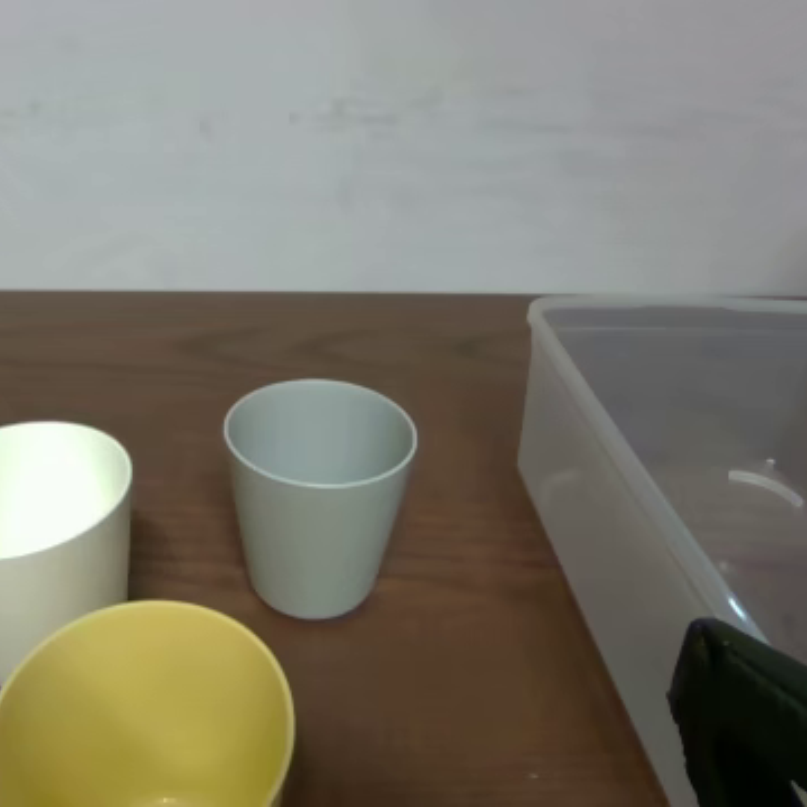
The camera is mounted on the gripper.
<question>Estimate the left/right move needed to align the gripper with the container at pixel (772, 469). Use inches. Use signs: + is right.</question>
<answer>+10.5</answer>
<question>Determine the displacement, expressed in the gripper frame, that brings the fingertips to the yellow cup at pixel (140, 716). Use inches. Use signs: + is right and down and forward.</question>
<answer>[-2.1, +4.5, +3.5]</answer>
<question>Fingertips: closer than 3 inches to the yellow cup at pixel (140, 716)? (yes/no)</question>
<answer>No</answer>
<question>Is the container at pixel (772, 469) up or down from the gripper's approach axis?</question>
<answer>down</answer>
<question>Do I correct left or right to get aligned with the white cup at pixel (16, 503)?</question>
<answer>left</answer>
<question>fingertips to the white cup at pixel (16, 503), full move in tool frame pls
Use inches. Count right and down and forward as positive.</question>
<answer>[-4.7, +3.6, +6.9]</answer>
